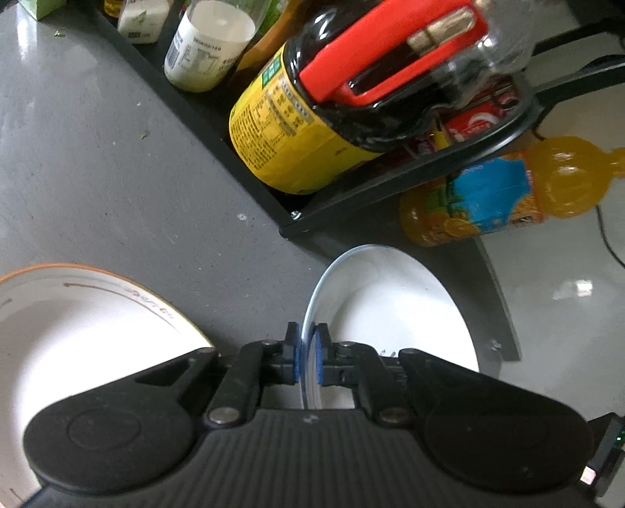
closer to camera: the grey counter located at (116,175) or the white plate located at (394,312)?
The grey counter.
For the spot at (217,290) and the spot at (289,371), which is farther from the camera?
The spot at (217,290).
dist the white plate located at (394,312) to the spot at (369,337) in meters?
Roughly 0.029 m.
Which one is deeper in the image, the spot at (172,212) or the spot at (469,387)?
The spot at (172,212).
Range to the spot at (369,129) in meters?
Roughly 0.140 m.
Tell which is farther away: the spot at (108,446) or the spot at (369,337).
The spot at (369,337).
